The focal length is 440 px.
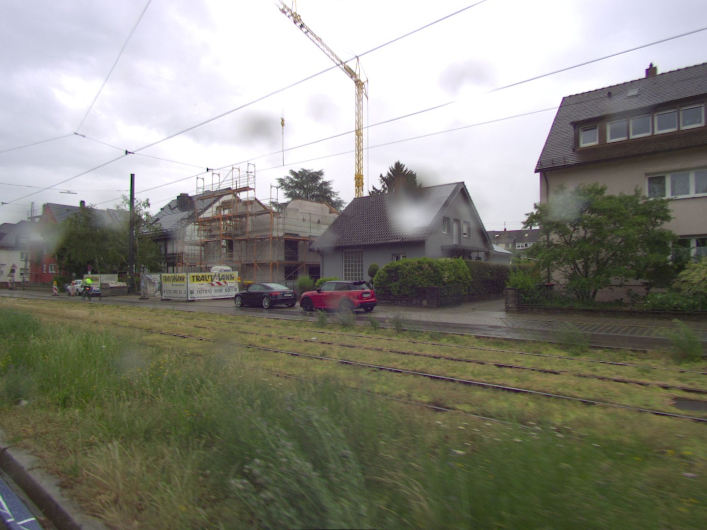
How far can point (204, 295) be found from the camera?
2953 centimetres

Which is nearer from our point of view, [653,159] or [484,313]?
[484,313]

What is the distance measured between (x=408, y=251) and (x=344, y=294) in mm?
9888

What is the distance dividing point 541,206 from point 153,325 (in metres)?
15.6

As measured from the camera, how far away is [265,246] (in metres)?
37.6

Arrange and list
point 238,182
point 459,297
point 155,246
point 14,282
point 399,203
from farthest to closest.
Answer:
1. point 14,282
2. point 155,246
3. point 238,182
4. point 399,203
5. point 459,297

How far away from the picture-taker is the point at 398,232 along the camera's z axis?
28879mm

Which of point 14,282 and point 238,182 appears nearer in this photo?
point 238,182

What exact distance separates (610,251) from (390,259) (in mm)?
13098

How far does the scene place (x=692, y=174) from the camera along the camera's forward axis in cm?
1936

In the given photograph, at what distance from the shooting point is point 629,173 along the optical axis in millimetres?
20561

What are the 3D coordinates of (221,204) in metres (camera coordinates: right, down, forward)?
(-14.80, -6.55, 48.78)

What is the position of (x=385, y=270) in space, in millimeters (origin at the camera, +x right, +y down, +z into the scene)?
(1709, 301, 23593)

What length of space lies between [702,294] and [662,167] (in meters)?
6.79

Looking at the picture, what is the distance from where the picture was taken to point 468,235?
106 ft

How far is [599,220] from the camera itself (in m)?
17.3

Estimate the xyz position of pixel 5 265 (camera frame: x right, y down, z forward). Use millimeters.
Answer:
(-57901, 109, 71509)

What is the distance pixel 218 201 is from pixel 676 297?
140ft

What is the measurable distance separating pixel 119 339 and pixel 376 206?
81.5 ft

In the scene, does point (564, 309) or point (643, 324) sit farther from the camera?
point (564, 309)

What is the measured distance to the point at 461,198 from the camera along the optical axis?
31.4 m

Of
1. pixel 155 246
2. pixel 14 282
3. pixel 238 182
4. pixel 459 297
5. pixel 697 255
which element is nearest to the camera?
pixel 697 255

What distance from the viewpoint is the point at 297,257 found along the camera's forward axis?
4568 centimetres
